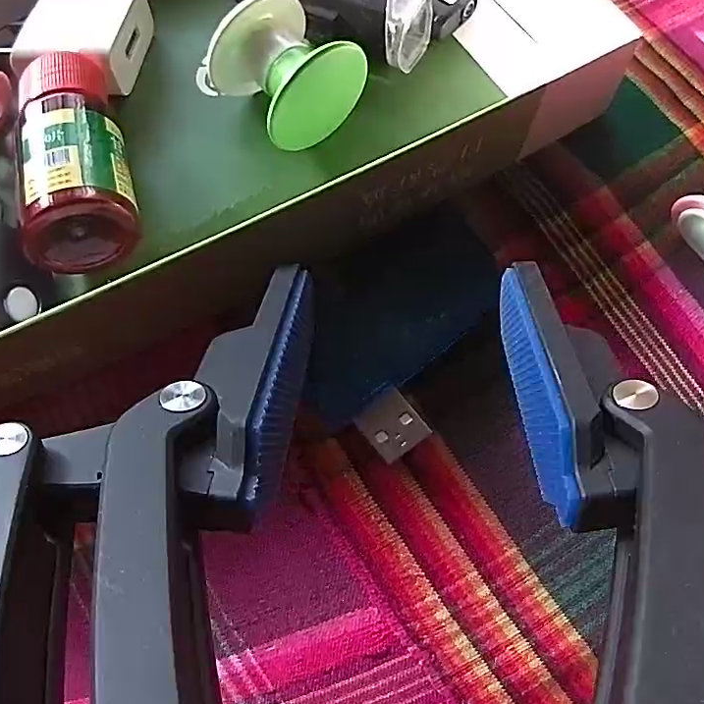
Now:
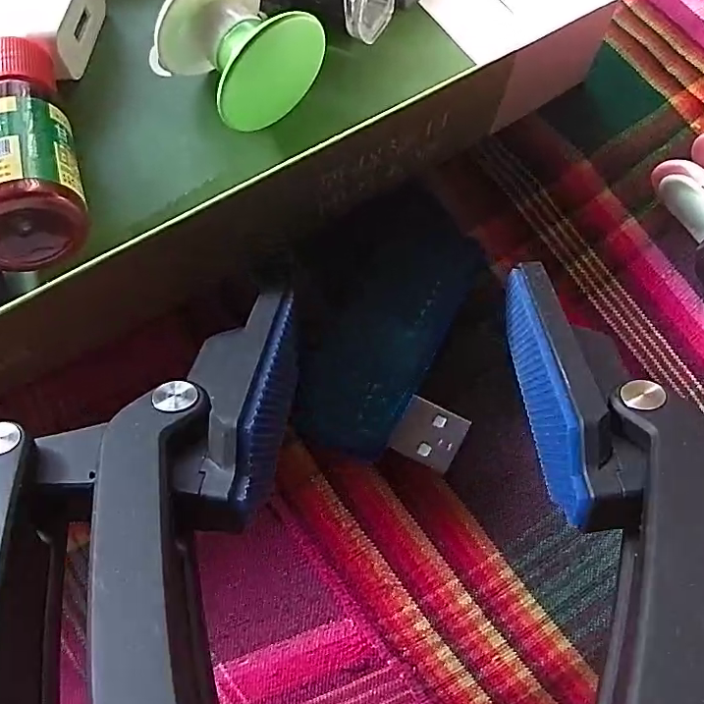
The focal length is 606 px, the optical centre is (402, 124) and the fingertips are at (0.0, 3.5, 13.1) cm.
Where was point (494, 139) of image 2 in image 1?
[521, 165]
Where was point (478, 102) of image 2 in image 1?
[509, 131]
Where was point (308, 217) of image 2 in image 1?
[349, 234]
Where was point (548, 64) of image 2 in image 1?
[573, 97]
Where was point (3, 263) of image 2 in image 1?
[56, 266]
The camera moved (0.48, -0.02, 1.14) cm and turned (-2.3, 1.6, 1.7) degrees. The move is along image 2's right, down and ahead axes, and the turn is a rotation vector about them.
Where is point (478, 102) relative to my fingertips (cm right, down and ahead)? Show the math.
Match in image 1: (509, 131)
Lens distortion: too large to triangulate
Estimated depth ≈ 13.7 cm
Right of the camera = (x - centre x) × depth / focal length = (478 - 402) × 13.7 / 606 = 1.7 cm
Down from the camera = (y - centre y) × depth / focal length = (102 - 124) × 13.7 / 606 = -0.5 cm
From the fingertips = (right, down, depth) - fingertips = (1.7, -0.5, 13.7) - (0.0, 3.5, 13.1) = (1.7, -4.0, 0.6) cm
Between the fingers? no
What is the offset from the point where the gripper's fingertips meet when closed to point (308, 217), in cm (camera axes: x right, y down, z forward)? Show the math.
Match in image 1: (349, 234)
Lens distortion: small
With the camera's turn undone = (349, 234) rotated by (2.3, -1.6, -1.7) degrees = (335, 211)
Parallax in x = 335 - 308 = 27 px
Pixels from centre = 335 - 402 = -67 px
Depth = (focal length × move right - pixels from centre × move ahead) / parallax = (606 × 0.48 - (-67) × 1.14) / 27 = (290.88 - (-76.38)) / 27 = 367.26 / 27 = 13.6 cm
Right of the camera = (x - centre x) × depth / focal length = (308 - 402) × 13.6 / 606 = -2.1 cm
Down from the camera = (y - centre y) × depth / focal length = (217 - 124) × 13.6 / 606 = 2.1 cm
From the fingertips = (right, down, depth) - fingertips = (-2.1, 2.1, 13.6) - (0.0, 3.5, 13.1) = (-2.1, -1.4, 0.5) cm
Between the fingers? maybe
